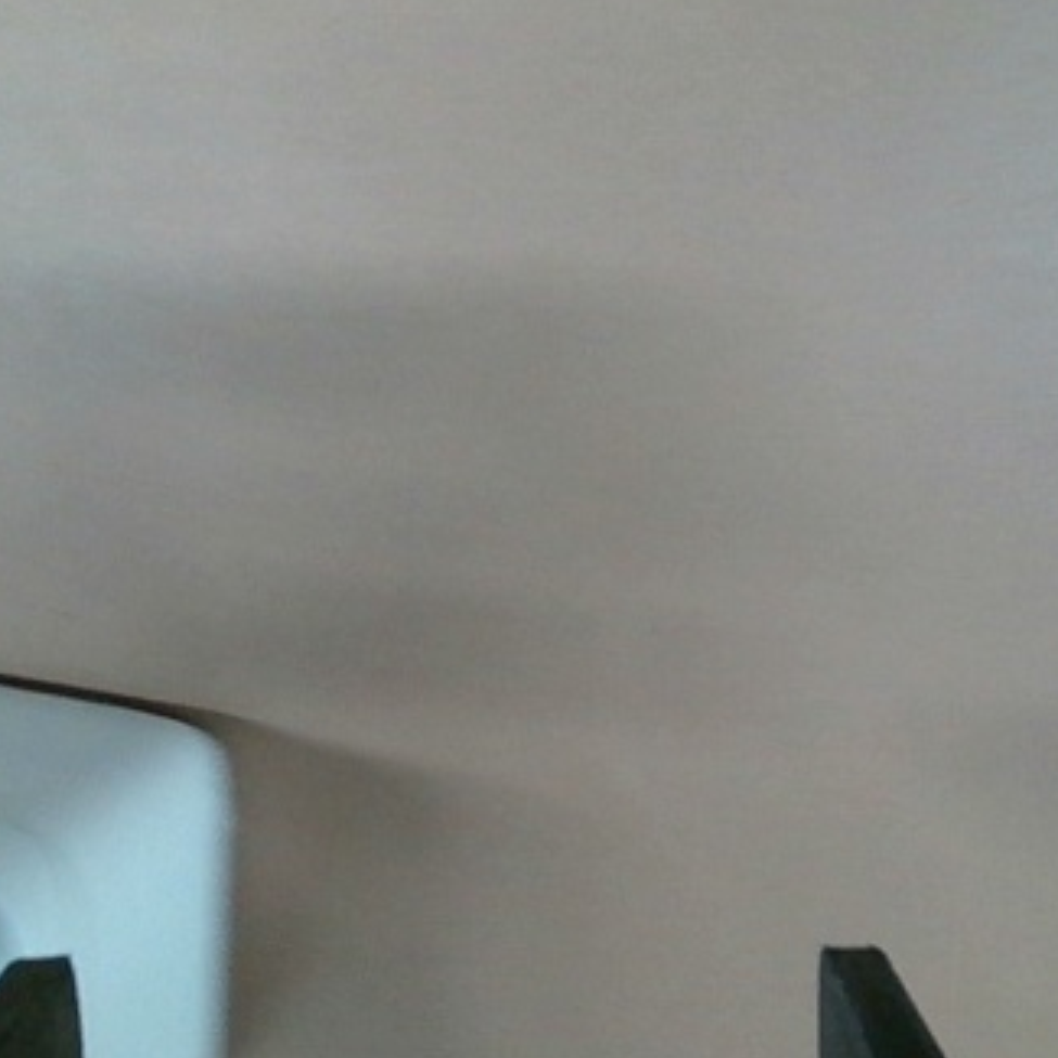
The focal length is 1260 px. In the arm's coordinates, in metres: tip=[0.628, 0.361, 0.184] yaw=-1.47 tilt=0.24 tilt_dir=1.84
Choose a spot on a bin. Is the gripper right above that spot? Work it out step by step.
Bin: pixel (89, 870)
Going straight down, the gripper lands at: (650, 632)
Gap right in the image ≈ -0.119 m
Gap up in the image ≈ -0.040 m
Image right, in the arm's axes = (cos(yaw), sin(yaw)) = (cos(-1.47), sin(-1.47)) = (0.101, -0.995)
Image up, in the arm's axes = (-sin(yaw), cos(yaw)) = (0.995, 0.101)
Move = gap right * image right + gap up * image up = -0.119 * (0.101, -0.995) + (-0.040) * (0.995, 0.101) = (-0.052, 0.114) m
New position = tip + move = (0.628, 0.361) + (-0.052, 0.114) = (0.576, 0.475) m
Distance to move = sqrt((-0.052)^2 + 0.114^2) = 0.125 m
Lined up (within 0.02 m)? 0.125 >= 0.02, so no
